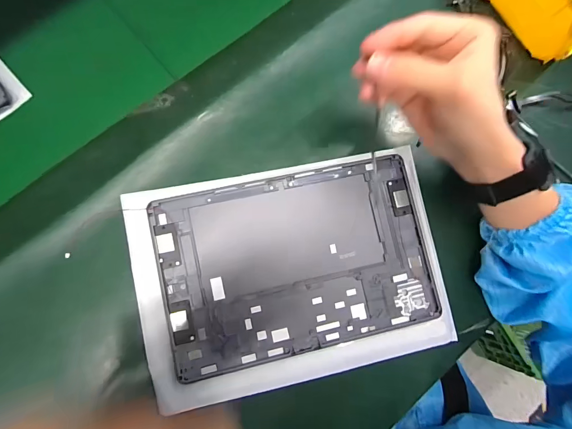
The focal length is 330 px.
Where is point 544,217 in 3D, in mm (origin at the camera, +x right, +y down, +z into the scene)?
(217, 2, 279)

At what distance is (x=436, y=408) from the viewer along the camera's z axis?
39.3 cm

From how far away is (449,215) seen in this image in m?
0.346

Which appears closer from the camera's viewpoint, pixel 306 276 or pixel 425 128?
pixel 425 128

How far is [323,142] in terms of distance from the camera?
0.340 m

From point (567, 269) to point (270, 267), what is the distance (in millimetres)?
249

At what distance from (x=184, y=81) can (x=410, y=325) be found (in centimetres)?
32.6

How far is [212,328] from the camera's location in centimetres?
30.6

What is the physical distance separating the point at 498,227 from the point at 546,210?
0.039m

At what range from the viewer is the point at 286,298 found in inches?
12.61

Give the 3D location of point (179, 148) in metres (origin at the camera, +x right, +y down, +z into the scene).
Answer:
(-0.102, -0.063, 0.321)

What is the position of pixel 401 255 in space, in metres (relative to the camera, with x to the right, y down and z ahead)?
(0.116, 0.041, 0.333)

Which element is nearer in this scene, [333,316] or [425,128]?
[425,128]

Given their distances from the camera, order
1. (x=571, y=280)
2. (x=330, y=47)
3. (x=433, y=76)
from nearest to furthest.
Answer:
(x=433, y=76) < (x=571, y=280) < (x=330, y=47)

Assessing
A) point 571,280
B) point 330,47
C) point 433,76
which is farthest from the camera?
point 330,47

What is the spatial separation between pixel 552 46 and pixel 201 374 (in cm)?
47.7

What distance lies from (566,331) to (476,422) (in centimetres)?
11.0

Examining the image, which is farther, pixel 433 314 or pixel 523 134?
pixel 523 134

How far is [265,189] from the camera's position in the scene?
12.77 inches

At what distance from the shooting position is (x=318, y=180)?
331mm

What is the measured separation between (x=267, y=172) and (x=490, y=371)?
3.758 ft

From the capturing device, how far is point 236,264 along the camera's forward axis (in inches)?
12.56

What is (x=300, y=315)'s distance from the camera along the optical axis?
31.8cm
